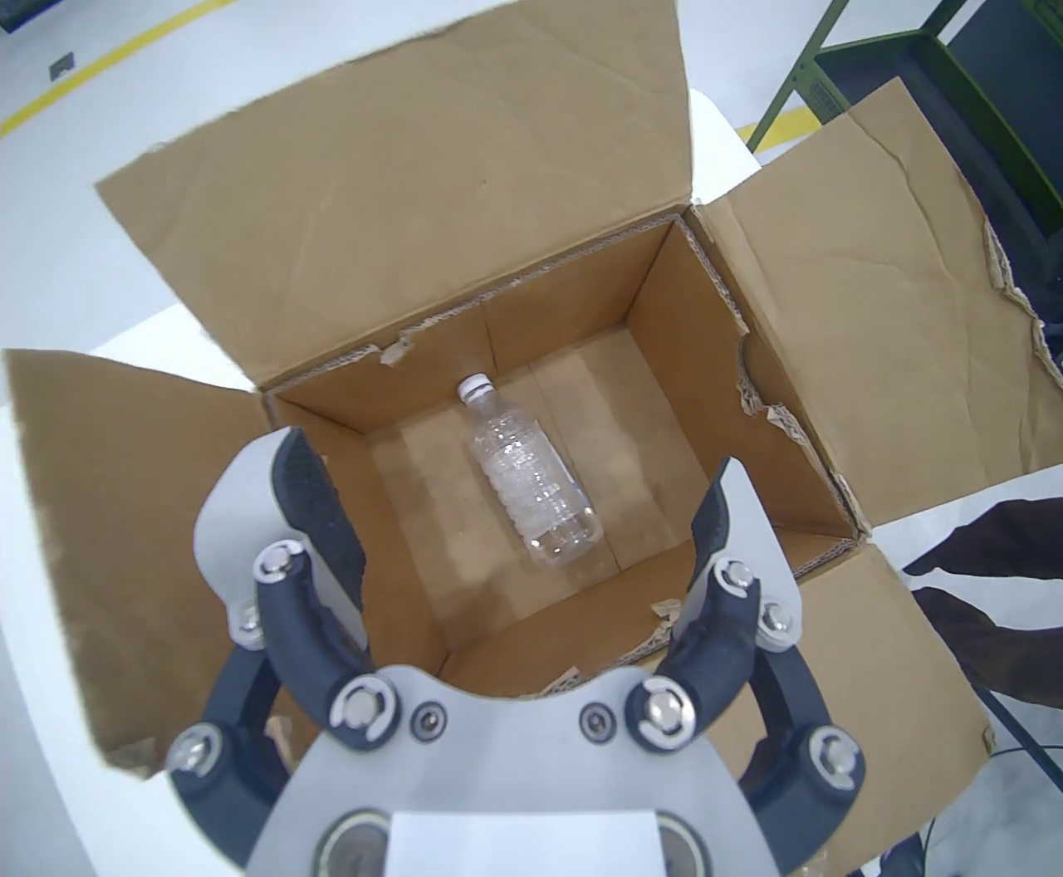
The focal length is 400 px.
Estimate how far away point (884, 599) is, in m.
0.209
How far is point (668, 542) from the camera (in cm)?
37.8
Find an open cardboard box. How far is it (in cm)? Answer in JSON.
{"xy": [397, 208], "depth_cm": 21.1}
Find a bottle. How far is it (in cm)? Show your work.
Position in the image: (533, 488)
Opposite edges: (491, 486), (554, 447)
Size in the image = √((554 − 491)² + (486 − 447)²) = 74 px
Physical size ≈ 6.7 cm
Depth = focal length × physical size / size in the image = 400 × 6.7 / 74 = 36.2 cm
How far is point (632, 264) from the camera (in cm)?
29.8
